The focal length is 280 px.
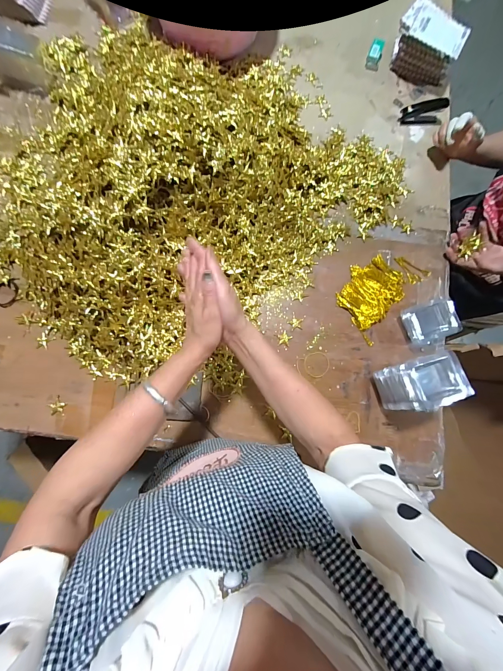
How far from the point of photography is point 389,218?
2.119 feet

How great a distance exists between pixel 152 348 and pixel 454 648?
52.0 centimetres

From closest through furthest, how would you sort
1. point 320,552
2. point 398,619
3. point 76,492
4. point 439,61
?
point 398,619
point 320,552
point 76,492
point 439,61

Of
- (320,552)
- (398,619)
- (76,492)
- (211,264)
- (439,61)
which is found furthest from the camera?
(439,61)

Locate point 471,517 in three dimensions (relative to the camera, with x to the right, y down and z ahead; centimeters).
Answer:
(84.3, 69.7, 105.9)

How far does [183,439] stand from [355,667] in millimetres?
454

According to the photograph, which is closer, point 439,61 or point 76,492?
point 76,492

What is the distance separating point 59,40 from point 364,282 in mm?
928

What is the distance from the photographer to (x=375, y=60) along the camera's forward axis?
699 mm

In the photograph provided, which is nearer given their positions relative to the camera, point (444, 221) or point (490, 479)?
point (444, 221)

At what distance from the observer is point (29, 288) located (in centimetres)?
57.4

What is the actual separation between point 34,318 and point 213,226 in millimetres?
420

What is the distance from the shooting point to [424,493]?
1196mm

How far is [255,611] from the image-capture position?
0.599ft

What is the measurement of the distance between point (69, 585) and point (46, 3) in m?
1.149

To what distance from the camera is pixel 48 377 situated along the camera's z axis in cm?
56.6

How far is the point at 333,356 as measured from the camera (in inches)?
23.58

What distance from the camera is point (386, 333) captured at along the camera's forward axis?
0.608 metres

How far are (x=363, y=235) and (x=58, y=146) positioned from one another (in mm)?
717

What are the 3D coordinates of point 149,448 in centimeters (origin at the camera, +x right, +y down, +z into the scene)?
(-20.2, 22.4, 54.8)

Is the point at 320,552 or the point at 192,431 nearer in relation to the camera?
the point at 320,552

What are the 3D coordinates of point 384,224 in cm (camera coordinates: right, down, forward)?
(31.0, -25.8, 64.4)

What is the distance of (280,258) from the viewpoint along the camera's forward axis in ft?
2.012
